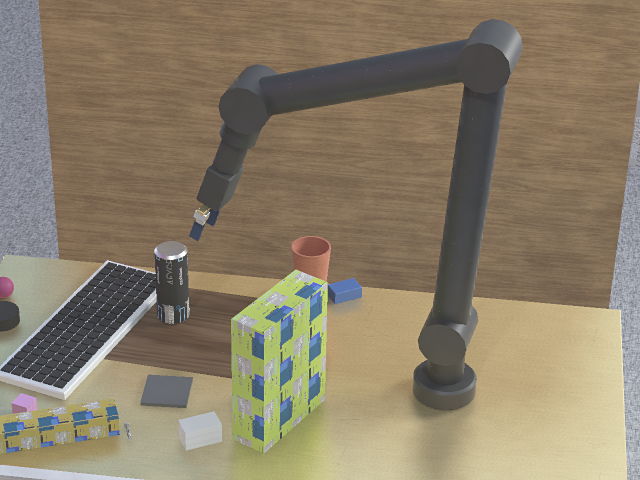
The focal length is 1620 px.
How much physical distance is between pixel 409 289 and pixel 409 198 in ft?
0.675

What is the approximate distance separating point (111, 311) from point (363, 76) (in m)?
0.667

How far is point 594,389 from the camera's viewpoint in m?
2.534

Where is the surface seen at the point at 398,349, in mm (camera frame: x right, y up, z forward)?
(127, -177, 2615)

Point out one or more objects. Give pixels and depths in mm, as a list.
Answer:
- can (172, 282): 2613 mm
- cube (24, 404): 2433 mm

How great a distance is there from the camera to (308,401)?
8.050 feet

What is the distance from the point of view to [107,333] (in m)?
2.609

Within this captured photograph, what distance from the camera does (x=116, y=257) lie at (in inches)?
126.58

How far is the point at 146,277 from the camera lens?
2749 mm

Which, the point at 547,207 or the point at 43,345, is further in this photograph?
the point at 547,207

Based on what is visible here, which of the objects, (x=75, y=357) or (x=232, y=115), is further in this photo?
(x=75, y=357)

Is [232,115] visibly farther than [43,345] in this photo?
No

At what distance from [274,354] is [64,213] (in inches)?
38.90

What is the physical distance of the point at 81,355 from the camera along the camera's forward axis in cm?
255.7

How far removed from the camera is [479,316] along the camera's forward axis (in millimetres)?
2698

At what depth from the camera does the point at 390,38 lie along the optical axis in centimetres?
288.5

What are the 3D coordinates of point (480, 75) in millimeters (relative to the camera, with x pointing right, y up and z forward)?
(216, 221, 2179)

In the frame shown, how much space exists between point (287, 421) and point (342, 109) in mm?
760
